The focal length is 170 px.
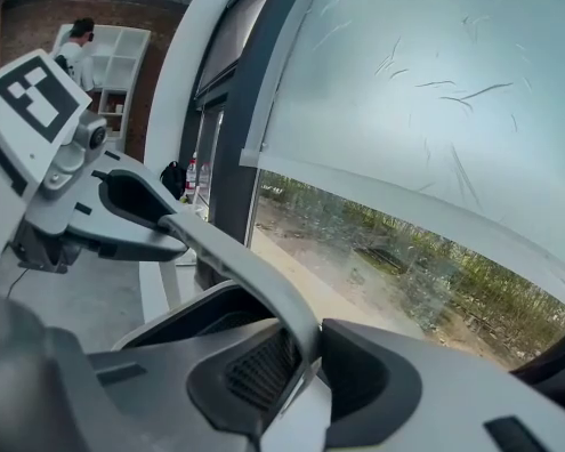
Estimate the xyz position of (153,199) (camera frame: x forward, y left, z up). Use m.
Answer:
(0.157, 0.130, 0.028)

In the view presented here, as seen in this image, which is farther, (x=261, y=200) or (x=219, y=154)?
(x=261, y=200)

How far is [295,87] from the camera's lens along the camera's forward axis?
391 mm

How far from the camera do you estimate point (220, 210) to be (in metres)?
0.53

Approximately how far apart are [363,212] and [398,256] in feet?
0.33

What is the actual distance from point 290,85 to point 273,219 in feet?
1.27

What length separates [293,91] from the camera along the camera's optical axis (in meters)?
0.40

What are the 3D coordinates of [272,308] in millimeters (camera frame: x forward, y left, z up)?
(91, 7, -46)

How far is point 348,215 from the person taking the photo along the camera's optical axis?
321 millimetres

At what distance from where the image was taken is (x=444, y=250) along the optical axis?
0.19 m

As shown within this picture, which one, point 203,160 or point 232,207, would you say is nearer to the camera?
point 232,207

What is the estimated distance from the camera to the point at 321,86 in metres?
0.33

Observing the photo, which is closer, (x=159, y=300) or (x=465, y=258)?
(x=465, y=258)

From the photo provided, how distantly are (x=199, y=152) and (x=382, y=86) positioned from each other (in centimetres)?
120.8

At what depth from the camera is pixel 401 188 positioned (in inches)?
8.79

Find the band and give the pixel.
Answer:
[233,265]

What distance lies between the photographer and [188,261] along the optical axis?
22.22 inches

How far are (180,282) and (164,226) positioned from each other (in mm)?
437
